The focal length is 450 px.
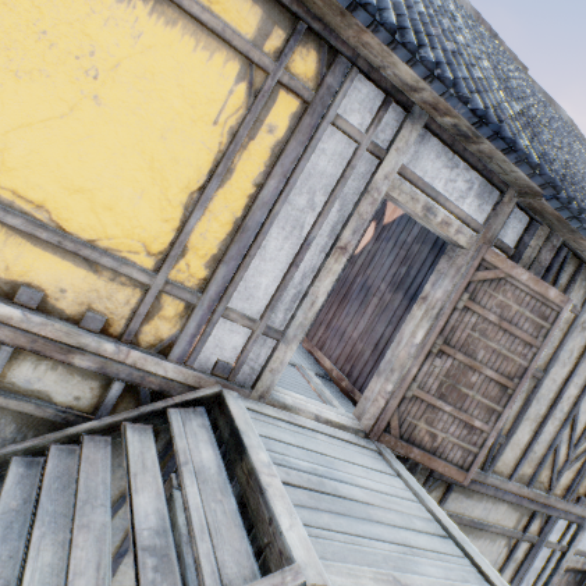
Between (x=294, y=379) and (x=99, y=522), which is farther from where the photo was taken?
(x=294, y=379)

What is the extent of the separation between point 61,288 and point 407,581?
2.81 meters

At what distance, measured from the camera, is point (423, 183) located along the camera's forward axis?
3880 millimetres

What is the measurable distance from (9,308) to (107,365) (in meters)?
0.75

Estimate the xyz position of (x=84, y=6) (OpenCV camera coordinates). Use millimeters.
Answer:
(-1282, -1772, 2645)

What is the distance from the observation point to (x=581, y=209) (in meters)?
3.82

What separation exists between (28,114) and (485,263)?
392cm

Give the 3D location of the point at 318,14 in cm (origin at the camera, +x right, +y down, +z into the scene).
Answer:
(18, -194, 294)

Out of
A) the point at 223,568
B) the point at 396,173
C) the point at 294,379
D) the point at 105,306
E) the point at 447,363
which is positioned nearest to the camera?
the point at 223,568

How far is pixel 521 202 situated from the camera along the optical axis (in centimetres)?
416

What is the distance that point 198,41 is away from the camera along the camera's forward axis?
2.92 meters

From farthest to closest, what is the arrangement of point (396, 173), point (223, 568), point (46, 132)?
point (396, 173)
point (46, 132)
point (223, 568)

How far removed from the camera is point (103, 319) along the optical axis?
3257mm

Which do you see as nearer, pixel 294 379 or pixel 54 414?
pixel 54 414

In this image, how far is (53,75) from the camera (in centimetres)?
271

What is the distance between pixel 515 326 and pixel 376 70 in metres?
2.83

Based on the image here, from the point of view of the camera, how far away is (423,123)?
3.65 m

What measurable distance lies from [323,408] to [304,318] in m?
1.13

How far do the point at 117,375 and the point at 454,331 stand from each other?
9.98 ft

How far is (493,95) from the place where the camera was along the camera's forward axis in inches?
154

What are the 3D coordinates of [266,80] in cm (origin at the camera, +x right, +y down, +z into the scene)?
(-19, -156, 313)

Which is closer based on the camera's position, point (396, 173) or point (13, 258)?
point (13, 258)

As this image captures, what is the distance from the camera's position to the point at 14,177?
2821 millimetres
